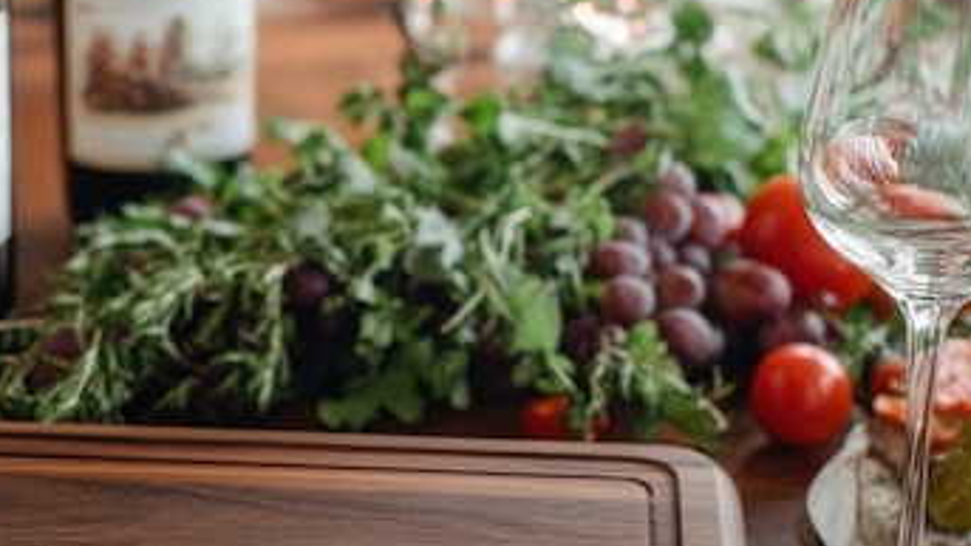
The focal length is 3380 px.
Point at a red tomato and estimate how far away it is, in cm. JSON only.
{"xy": [799, 247], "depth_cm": 117.8}
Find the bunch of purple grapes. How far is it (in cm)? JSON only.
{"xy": [692, 281], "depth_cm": 114.6}
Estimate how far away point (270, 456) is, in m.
1.015
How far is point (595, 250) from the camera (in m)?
1.152
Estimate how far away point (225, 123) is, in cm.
127.7
